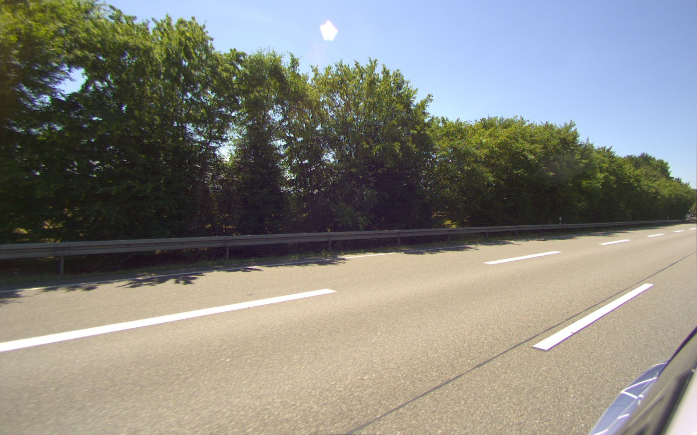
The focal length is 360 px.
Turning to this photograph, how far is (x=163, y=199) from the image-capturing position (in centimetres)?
1104

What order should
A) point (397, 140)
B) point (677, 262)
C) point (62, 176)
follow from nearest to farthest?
point (62, 176), point (677, 262), point (397, 140)

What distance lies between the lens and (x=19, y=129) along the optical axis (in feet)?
34.5

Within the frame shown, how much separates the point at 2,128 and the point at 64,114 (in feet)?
8.47

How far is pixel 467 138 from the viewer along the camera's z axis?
2388 centimetres

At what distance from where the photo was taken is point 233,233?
1366cm

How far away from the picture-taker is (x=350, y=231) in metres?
14.1

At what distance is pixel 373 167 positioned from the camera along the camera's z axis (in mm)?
19893

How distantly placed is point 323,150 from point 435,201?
8.00 m

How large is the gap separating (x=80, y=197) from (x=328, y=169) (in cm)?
1012

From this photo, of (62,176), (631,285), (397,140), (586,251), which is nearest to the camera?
(631,285)

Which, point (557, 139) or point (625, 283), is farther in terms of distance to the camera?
point (557, 139)

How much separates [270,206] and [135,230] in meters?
4.26

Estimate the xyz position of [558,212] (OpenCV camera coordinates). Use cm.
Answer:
(1988, -3, 3338)

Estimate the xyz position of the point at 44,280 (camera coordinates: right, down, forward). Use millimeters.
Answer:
(-6574, 1408, 7902)

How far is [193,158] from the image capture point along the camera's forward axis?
1219cm

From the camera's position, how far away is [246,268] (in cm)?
937

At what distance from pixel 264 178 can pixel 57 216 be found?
20.5 ft

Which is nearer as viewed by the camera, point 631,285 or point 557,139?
point 631,285

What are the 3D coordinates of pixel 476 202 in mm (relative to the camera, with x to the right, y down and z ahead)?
(8667, -695, 23631)

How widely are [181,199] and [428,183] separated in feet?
43.4

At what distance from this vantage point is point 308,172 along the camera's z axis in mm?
16169

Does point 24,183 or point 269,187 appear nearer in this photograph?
point 24,183
